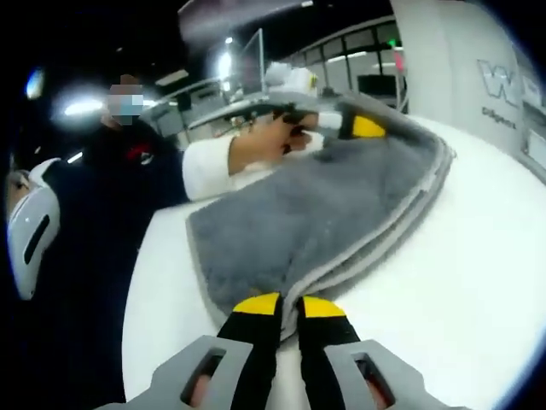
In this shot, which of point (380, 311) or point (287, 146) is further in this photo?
point (287, 146)

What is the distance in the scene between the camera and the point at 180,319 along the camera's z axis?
0.12 m

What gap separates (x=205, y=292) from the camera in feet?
0.45

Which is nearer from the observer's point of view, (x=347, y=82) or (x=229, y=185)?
(x=229, y=185)

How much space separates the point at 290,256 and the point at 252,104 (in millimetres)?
499

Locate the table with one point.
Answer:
(461,282)

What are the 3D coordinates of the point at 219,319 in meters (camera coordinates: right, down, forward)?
(-0.050, 0.082, 0.118)

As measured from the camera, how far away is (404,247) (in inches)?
5.41

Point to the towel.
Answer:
[316,213]

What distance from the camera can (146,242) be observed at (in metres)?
0.22

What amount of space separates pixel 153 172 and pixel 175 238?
15.7 centimetres

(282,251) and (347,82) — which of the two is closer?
(282,251)

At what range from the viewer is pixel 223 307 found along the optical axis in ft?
0.39

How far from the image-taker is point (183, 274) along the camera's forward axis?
0.16 meters

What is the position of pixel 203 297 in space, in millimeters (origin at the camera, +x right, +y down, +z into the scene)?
(-70, 74, 136)

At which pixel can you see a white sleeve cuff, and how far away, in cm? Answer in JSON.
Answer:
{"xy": [206, 166], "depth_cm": 25.9}

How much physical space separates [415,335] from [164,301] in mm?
214

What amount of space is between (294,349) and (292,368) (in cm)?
1.4

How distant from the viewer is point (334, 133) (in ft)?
0.76

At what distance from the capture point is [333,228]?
143 millimetres
